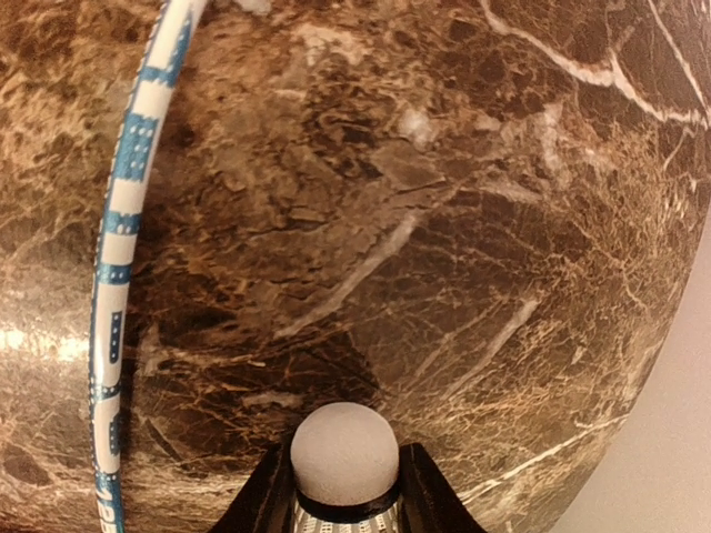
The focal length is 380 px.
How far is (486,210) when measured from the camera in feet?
0.295

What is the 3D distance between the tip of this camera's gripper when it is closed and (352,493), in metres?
0.017

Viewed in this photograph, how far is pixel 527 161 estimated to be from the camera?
0.294 ft

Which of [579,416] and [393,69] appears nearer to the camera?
[393,69]

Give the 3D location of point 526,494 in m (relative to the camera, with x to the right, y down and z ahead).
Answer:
(0.095, 0.119, 0.160)

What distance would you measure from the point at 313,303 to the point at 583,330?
0.348 ft

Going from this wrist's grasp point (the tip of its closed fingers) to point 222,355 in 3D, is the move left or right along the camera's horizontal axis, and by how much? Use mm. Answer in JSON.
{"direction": "left", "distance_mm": 28}

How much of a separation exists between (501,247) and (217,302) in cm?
7.2

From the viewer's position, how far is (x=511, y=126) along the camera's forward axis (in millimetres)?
85

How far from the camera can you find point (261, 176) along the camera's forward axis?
0.071 metres

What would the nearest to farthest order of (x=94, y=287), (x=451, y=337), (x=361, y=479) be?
(x=94, y=287) < (x=361, y=479) < (x=451, y=337)

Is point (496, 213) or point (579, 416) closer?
point (496, 213)

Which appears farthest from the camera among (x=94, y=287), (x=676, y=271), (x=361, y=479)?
(x=676, y=271)

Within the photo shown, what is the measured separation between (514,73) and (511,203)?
0.111 ft

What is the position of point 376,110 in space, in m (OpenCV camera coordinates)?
(0.006, -0.032, 0.073)

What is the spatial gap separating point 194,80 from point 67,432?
0.090 metres

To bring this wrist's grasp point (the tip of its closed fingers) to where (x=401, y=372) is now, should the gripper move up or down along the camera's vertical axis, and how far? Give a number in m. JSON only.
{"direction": "up", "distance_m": 0.024}

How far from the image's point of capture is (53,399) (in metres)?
0.070

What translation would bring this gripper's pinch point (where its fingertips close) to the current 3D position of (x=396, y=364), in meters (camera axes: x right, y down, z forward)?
(0.013, -0.026, 0.003)

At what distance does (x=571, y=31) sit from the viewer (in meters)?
0.081

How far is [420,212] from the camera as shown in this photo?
84mm

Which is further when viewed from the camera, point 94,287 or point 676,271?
point 676,271

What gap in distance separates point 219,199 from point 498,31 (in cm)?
7.6

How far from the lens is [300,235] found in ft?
0.254

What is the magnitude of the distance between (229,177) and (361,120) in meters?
0.029

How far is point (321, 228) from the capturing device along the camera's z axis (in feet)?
0.257

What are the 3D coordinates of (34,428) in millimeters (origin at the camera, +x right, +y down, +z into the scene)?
(-81, 42, 70)
